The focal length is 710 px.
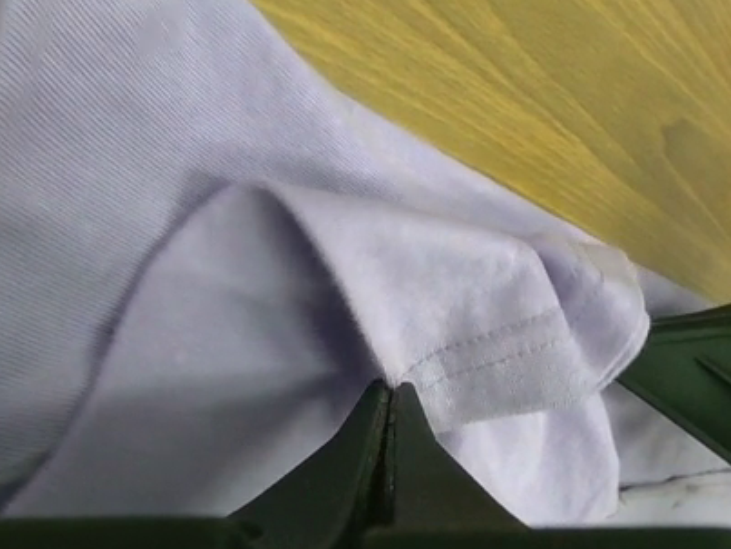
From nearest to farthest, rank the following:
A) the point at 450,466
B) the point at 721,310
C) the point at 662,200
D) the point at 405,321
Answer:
the point at 450,466 < the point at 405,321 < the point at 721,310 < the point at 662,200

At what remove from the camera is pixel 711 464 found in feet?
1.20

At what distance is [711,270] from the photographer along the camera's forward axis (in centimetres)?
35.5

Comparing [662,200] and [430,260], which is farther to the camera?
[662,200]

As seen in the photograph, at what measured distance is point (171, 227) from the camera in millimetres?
126

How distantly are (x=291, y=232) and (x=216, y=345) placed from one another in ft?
0.08

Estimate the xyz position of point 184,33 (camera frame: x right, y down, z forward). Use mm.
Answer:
(-29, -39, 119)

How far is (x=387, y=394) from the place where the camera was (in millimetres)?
137

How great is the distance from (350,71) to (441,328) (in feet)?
0.21

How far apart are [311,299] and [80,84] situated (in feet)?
0.19

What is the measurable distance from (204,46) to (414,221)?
0.185 ft

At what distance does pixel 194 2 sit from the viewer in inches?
4.71

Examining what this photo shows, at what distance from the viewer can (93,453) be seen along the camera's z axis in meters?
0.12

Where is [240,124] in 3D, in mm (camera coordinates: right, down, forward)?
(-22, -27, 132)

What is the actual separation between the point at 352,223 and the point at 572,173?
5.02 inches

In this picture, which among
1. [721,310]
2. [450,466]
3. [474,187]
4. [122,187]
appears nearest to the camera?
[450,466]

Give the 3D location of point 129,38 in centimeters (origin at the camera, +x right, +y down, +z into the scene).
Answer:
(-3.5, -3.5, 11.0)

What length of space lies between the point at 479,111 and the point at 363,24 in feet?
0.16

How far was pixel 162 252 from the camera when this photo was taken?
0.12 m

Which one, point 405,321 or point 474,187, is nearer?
point 405,321

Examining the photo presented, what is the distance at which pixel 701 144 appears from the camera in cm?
32.6

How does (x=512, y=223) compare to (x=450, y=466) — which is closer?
(x=450, y=466)

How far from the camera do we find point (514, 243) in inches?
6.81
